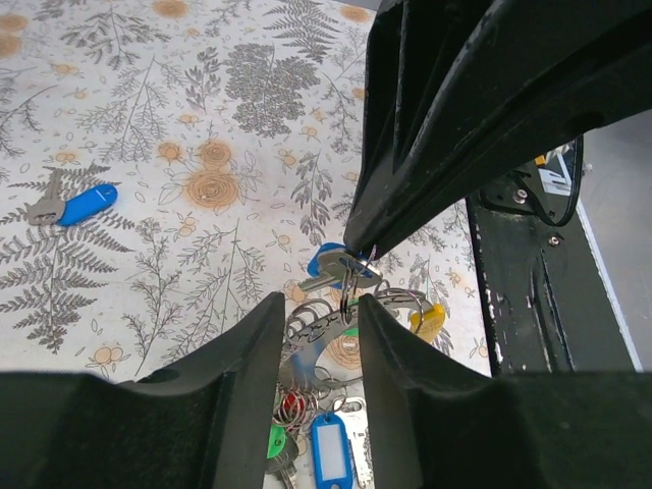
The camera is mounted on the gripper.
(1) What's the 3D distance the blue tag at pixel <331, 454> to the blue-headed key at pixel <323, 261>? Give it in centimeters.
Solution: My estimate is 14.8 cm.
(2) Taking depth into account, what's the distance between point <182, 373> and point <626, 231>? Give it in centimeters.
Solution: Around 47.7 cm.
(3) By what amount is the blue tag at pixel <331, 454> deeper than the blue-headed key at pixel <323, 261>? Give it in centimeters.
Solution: It's 8.3 cm deeper.
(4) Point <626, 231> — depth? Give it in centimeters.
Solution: The camera is 40.9 cm from point <626, 231>.
